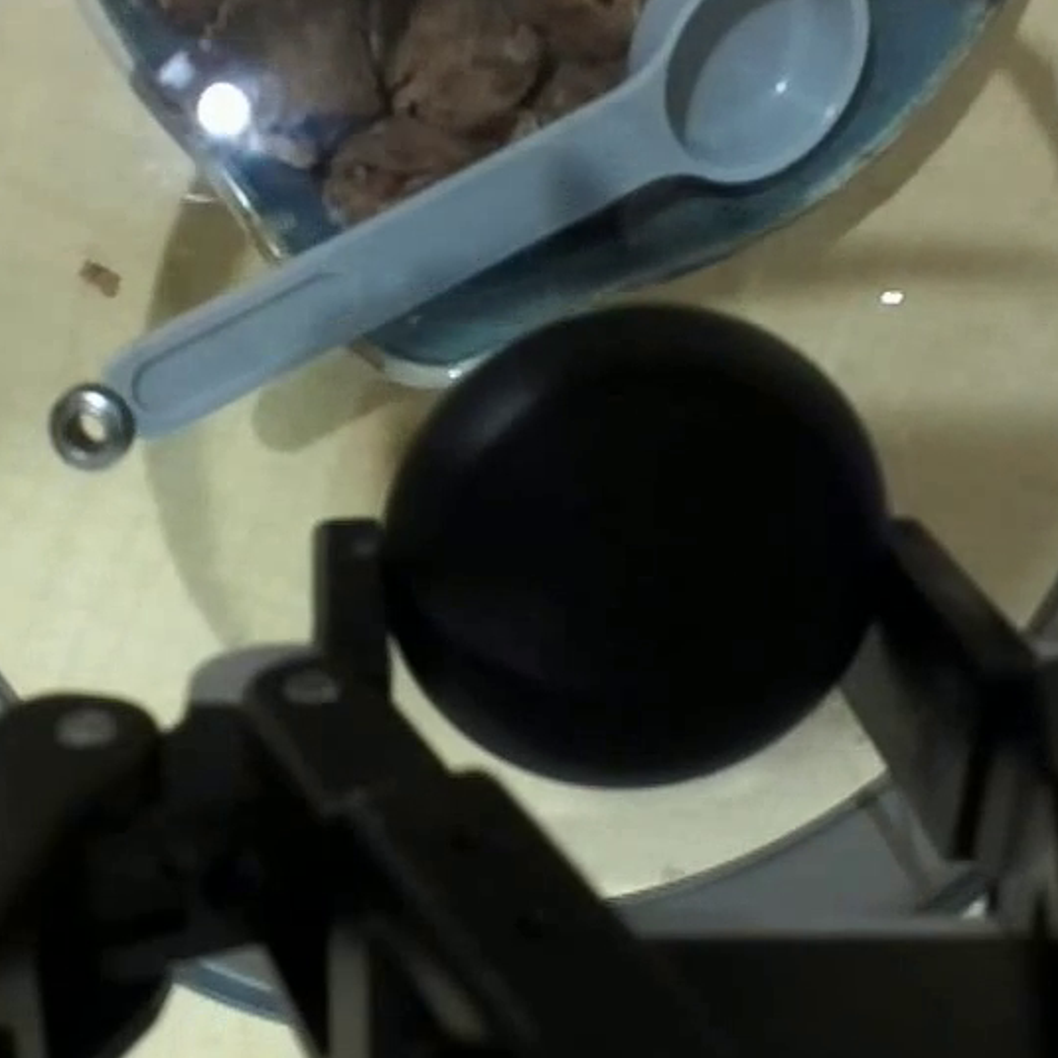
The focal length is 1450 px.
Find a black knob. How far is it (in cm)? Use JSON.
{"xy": [636, 543], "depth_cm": 14.8}
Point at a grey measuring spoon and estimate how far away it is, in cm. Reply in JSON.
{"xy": [453, 226], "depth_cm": 26.2}
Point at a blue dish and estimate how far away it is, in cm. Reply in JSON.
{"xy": [561, 277], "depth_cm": 27.9}
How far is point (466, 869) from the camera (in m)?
0.09
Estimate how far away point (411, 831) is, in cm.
9.7
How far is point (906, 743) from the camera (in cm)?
15.0
